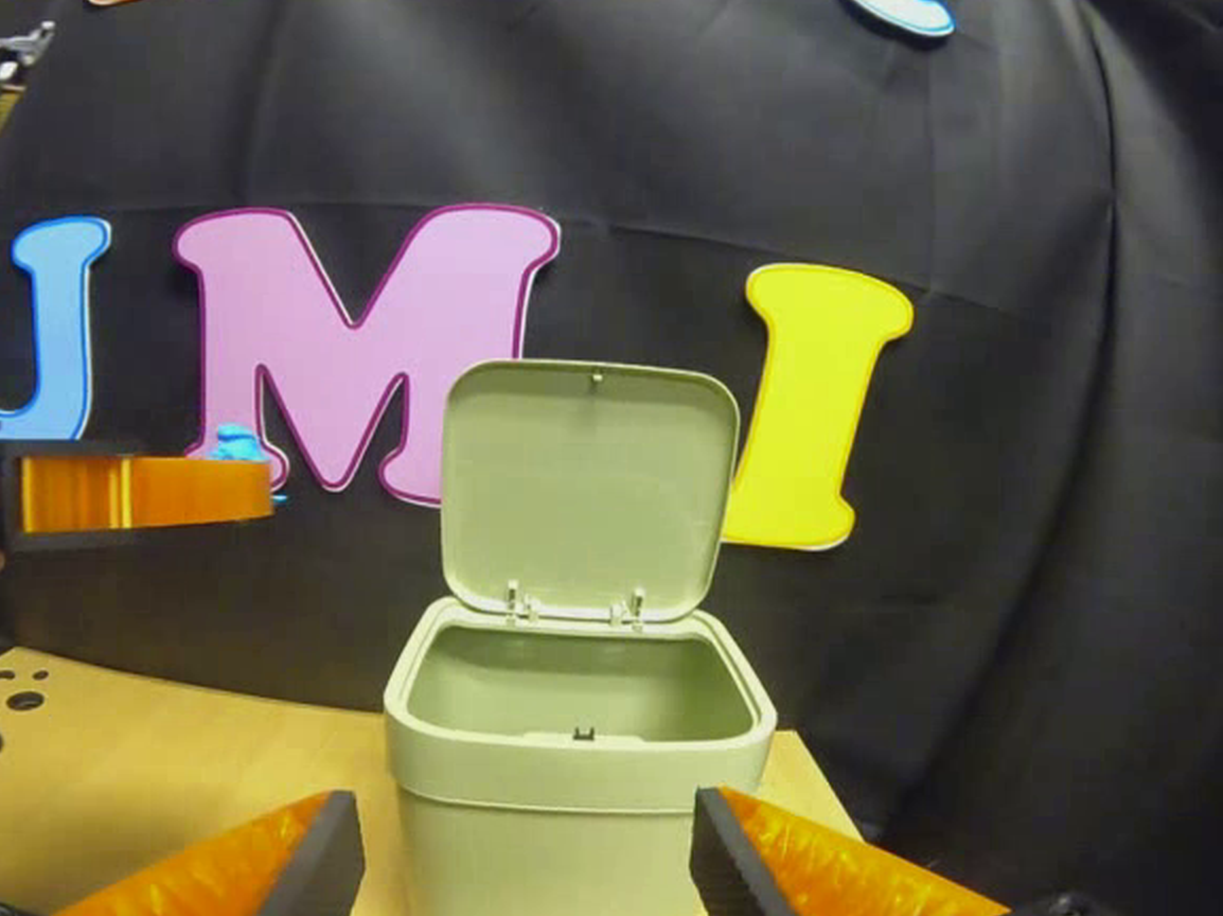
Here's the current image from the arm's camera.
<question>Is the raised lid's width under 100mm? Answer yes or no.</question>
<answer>no</answer>
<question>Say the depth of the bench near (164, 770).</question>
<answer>594mm</answer>
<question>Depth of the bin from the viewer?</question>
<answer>286mm</answer>
